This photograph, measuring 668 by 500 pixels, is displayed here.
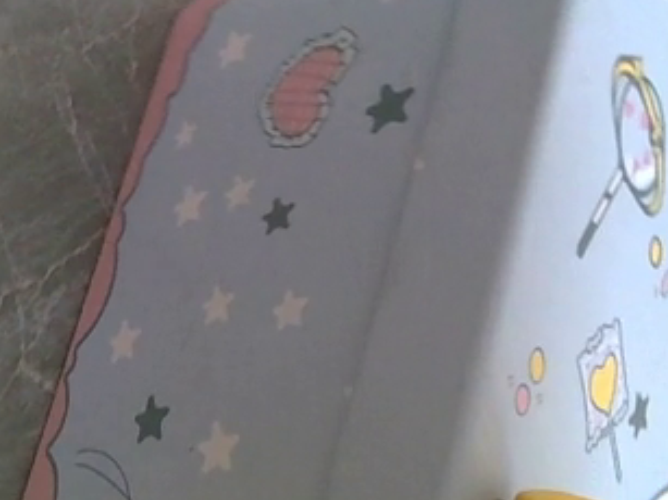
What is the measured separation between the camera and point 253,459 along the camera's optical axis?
0.328ft

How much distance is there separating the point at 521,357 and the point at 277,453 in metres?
0.029

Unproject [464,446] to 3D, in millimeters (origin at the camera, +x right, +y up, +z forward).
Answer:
(12, -19, 87)

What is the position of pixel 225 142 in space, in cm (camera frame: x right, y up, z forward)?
(-1.6, 1.5, 12.1)

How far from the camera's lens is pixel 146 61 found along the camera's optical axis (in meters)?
0.143

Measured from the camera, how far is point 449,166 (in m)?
0.096

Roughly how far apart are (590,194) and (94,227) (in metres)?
0.078

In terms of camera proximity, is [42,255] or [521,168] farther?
[42,255]

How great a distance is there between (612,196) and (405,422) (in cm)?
3.7

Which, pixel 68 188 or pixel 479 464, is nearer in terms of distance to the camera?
pixel 479 464

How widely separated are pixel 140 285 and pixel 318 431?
1.57 inches

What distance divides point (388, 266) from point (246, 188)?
27 mm

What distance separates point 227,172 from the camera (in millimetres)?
118

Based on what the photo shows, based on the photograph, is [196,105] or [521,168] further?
[196,105]

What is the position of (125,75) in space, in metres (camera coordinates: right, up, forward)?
(-0.035, 0.029, 0.139)

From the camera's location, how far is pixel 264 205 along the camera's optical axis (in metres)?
0.112

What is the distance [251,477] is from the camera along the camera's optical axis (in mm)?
100

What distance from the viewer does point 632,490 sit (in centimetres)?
11.8

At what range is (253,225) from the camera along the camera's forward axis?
11.2 centimetres

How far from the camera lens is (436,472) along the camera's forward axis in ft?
0.284

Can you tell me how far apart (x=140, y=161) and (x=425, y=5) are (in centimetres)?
5.2
